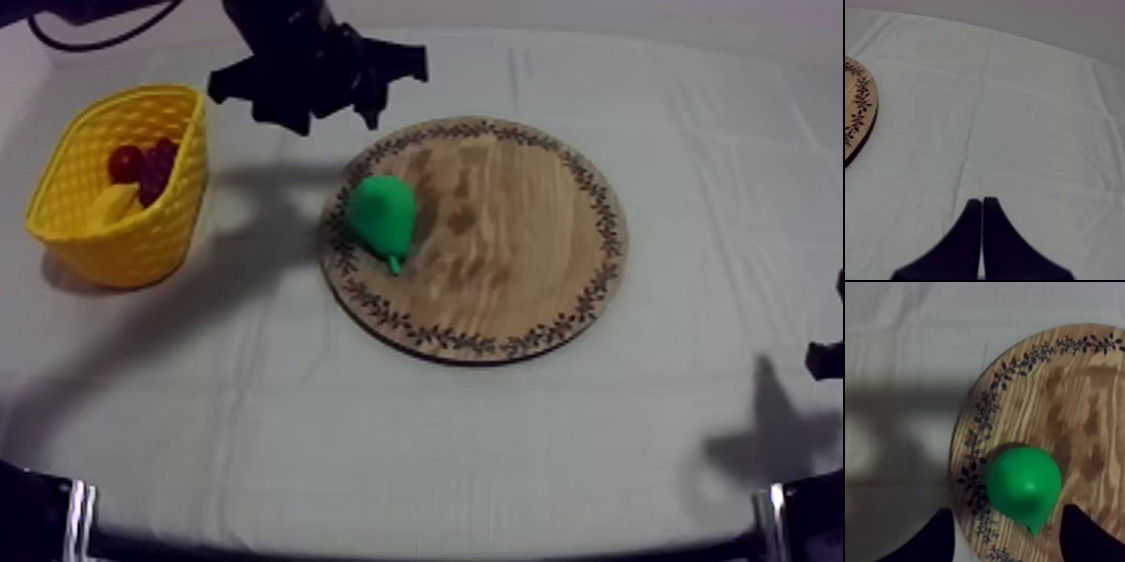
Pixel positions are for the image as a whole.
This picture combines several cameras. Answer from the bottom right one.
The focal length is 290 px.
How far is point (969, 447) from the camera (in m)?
0.292
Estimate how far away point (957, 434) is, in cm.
29.2
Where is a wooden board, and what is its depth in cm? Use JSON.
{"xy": [1124, 431], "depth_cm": 30.4}
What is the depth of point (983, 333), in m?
0.307
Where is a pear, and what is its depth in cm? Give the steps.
Position in the image: (1024, 480)
Edges: (1003, 515), (1047, 451)
Apparent size = √((1047 - 1003)² + (515 - 451)²) = 78 px
Physical size ≈ 7.3 cm
Distance from the camera = focal length × physical size / apparent size = 290 × 7.3 / 78 = 27.1 cm
